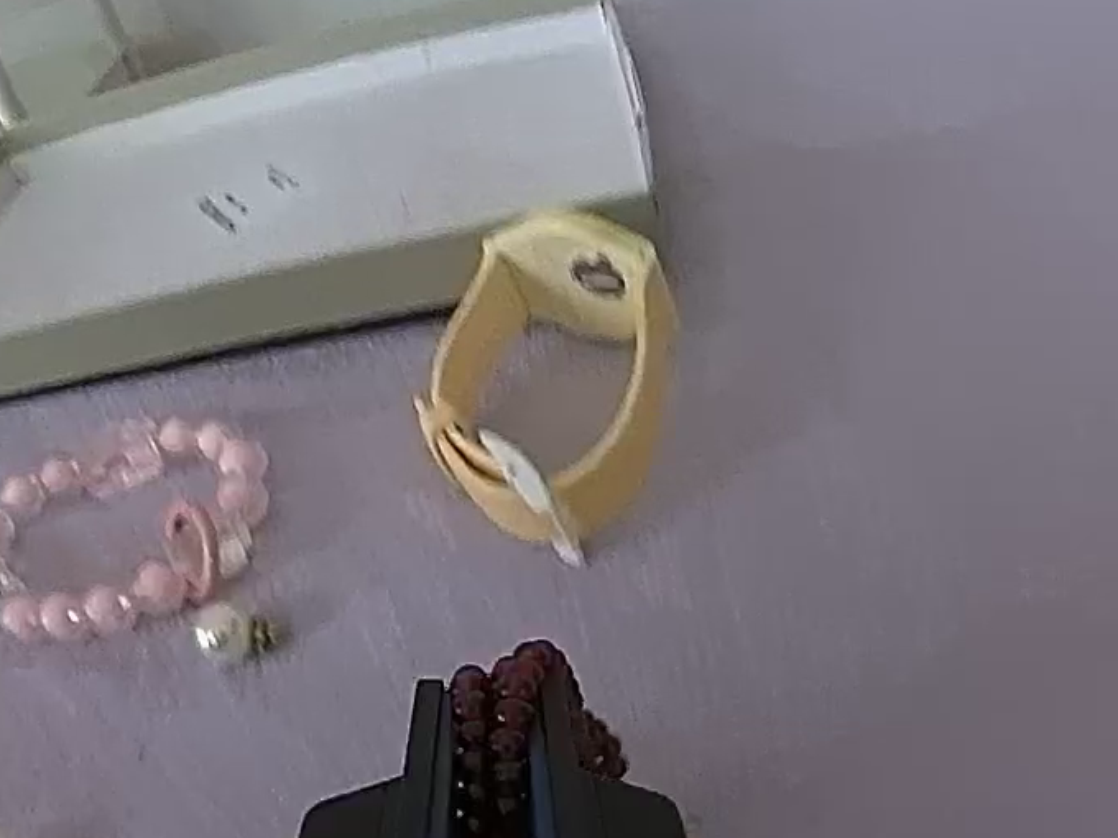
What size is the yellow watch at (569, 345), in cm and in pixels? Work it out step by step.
Actual size ≈ 7.2 cm
Opposite edges: (493, 520), (622, 228)
Size in the image = √((622 − 493)² + (520 − 228)²) = 319 px
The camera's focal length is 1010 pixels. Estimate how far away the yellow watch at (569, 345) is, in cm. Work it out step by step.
Depth = focal length × actual size / size in the image = 1010 × 7.2 / 319 = 22.8 cm
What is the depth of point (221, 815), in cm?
18.3
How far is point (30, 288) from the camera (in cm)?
35.5
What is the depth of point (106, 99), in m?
0.427
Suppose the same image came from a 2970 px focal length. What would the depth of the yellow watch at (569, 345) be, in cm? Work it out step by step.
Depth = focal length × actual size / size in the image = 2970 × 7.2 / 319 = 67.0 cm
